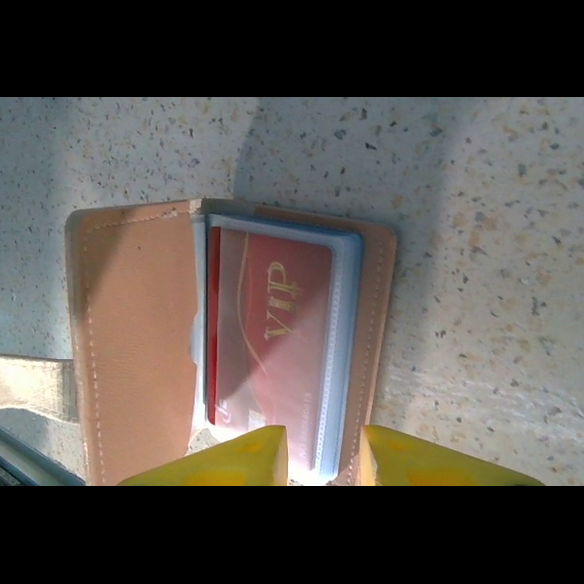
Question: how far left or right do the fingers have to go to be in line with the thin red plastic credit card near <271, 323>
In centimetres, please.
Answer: left 1.8

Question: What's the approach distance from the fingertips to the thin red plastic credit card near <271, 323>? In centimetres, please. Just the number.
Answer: 5.6

